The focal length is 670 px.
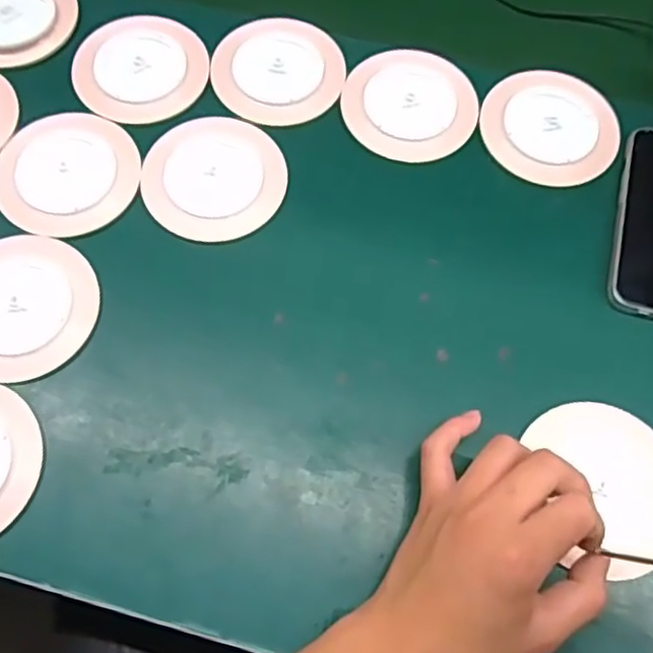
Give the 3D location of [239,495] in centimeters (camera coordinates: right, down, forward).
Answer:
(-5.2, 10.1, 40.1)

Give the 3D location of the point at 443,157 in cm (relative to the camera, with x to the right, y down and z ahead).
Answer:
(8.6, -12.4, 49.5)

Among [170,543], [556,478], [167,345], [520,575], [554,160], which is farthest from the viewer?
[554,160]

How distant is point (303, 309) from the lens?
44.5 centimetres

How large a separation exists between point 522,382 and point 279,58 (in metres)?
0.30

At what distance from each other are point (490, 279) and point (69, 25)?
1.255ft

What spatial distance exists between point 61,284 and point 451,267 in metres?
0.26

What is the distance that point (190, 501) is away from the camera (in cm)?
39.8

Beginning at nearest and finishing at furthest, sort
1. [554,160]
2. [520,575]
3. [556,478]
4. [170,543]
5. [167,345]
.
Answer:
[520,575] → [556,478] → [170,543] → [167,345] → [554,160]

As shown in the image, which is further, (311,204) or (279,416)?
(311,204)

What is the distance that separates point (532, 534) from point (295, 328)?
193 millimetres

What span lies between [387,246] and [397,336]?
0.07 metres

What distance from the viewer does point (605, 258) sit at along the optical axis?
467 mm

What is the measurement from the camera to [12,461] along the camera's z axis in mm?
396

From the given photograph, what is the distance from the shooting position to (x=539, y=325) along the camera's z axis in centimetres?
44.8

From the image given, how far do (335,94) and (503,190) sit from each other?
5.69 inches

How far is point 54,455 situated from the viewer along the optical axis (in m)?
0.40

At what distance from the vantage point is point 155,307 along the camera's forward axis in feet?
1.45

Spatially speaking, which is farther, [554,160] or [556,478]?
[554,160]

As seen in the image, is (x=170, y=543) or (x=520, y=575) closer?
(x=520, y=575)

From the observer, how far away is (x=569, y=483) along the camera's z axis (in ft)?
1.14

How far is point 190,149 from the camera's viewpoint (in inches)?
18.81

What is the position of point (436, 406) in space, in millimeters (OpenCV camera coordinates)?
(70, 51, 428)
